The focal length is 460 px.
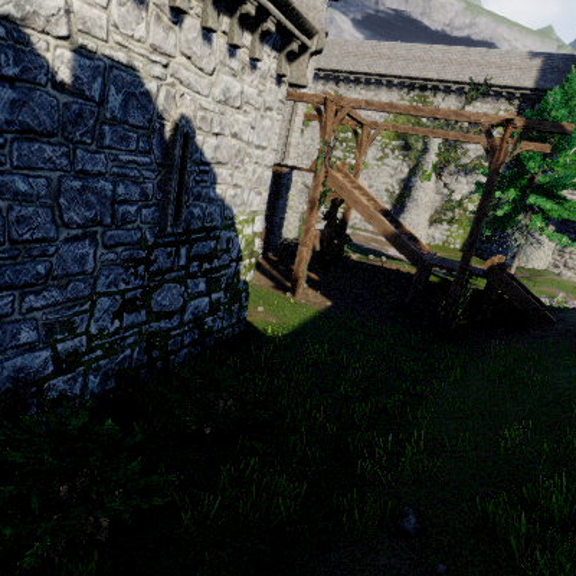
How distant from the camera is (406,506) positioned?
24.3ft

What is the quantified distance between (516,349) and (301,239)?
880cm

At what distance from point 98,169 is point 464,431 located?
8.79 m

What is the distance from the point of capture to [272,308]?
17335 mm

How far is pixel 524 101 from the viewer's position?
40.4 metres

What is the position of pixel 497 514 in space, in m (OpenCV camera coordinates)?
(3.07, 3.39, 6.89)

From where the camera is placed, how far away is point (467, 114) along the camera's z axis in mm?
16577

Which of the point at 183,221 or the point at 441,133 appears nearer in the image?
the point at 183,221

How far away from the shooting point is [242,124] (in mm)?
11135

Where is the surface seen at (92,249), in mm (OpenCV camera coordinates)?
(-3314, -619, 7581)

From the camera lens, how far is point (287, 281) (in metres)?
21.6

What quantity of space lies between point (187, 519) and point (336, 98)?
15907 mm

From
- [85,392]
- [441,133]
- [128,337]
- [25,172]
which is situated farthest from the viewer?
[441,133]

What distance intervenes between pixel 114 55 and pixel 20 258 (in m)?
3.38

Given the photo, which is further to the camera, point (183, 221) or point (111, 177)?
point (183, 221)

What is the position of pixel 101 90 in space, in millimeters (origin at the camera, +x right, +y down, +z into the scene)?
(-2845, -2962, 6967)

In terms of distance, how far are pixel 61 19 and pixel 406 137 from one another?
136 ft

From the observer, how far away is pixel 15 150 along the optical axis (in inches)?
231

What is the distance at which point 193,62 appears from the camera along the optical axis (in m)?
8.85

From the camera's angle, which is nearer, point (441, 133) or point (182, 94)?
point (182, 94)

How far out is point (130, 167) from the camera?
7.95m

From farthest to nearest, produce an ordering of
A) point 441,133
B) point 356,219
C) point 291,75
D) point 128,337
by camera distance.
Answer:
point 356,219 > point 441,133 > point 291,75 > point 128,337

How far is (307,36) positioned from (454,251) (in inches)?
1338
